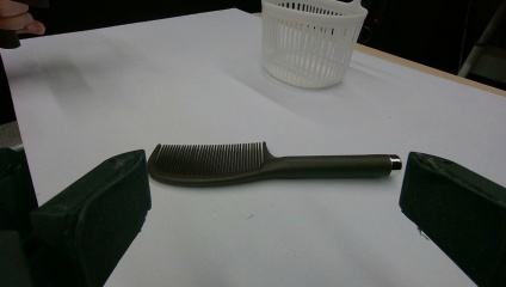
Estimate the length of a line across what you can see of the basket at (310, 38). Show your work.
Real size ≈ 12.3 cm
Opposite edges: (261, 44), (356, 44)
Apparent size = 356 − 261 = 95 px
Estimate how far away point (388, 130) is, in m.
0.284
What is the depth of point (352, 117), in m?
0.302
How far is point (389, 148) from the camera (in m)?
0.260
